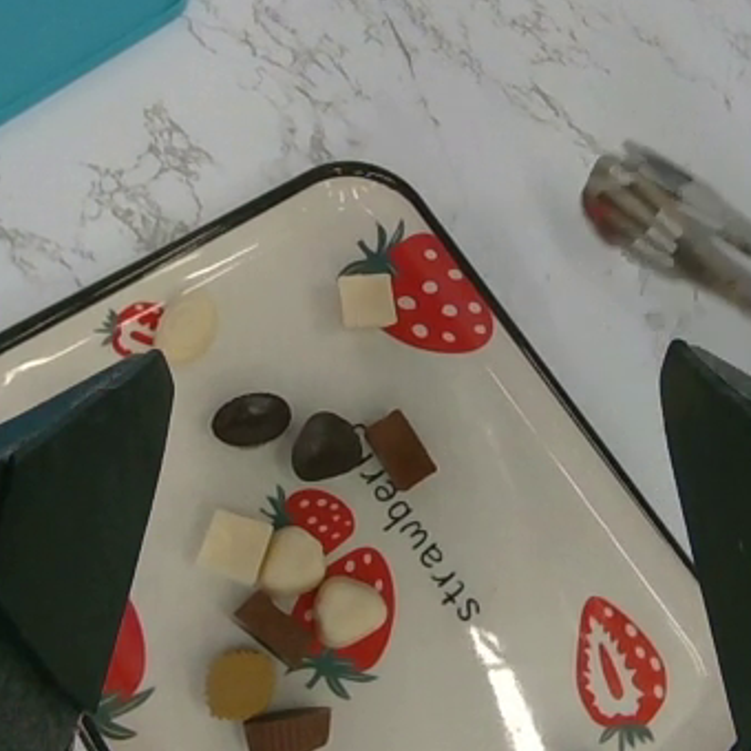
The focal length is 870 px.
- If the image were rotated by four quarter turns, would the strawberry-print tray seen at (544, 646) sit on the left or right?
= right
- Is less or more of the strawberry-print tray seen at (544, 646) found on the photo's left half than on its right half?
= less
